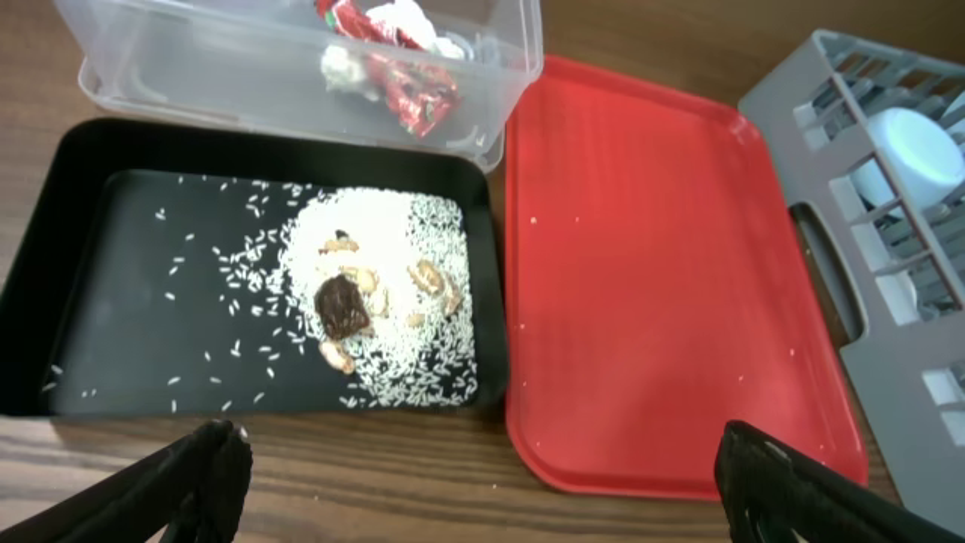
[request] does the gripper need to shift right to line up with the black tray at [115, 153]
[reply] No
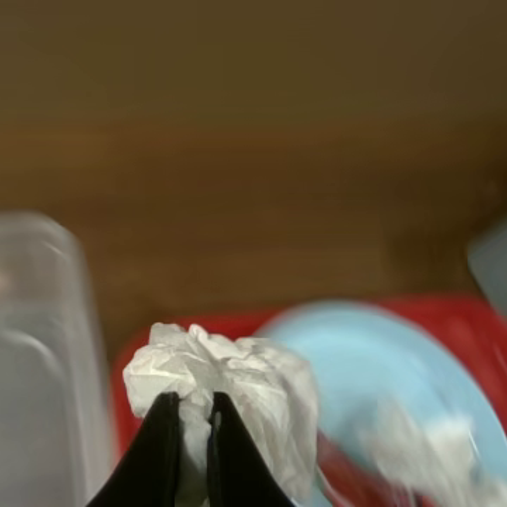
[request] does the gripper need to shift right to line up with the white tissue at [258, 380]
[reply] Yes
